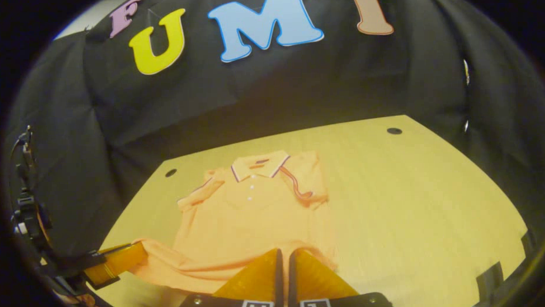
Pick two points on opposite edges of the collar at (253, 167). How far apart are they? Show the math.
True size ~ 15.6 cm
Edge pixels: (232, 171), (284, 162)
Size in pixels = sqrt((284 - 232)**2 + (171 - 162)**2) = 53 px
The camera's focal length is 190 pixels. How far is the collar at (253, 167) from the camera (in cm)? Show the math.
Distance = focal length * true size / size in pixels = 190 * 15.6 / 53 = 55.9 cm
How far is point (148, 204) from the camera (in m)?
0.49
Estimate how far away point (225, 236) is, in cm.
34.4
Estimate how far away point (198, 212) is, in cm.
41.7
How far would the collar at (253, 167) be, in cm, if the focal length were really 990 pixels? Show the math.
Distance = focal length * true size / size in pixels = 990 * 15.6 / 53 = 291.4 cm
